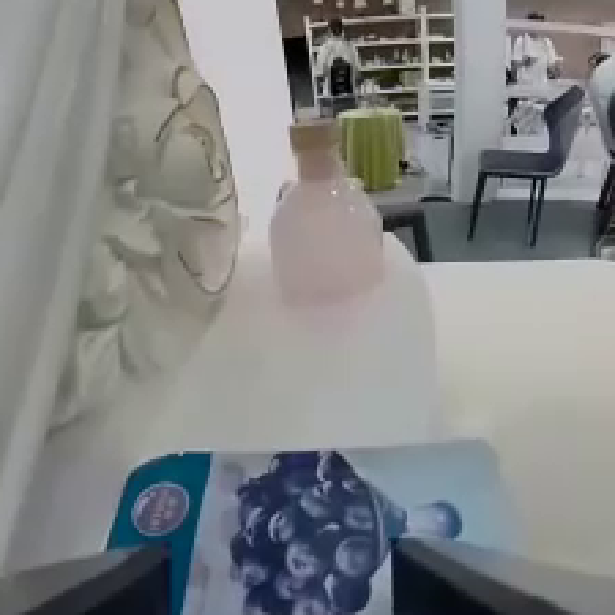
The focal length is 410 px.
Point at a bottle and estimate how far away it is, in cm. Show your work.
Pixel: (329, 255)
Opposite edges: (325, 121), (325, 302)
Apparent size = 302 - 121 = 181 px
Physical size ~ 11.2 cm
Distance = focal length * physical size / apparent size = 410 * 11.2 / 181 = 25.4 cm
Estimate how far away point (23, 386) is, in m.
0.095
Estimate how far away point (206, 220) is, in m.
0.203
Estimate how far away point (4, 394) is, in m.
0.088
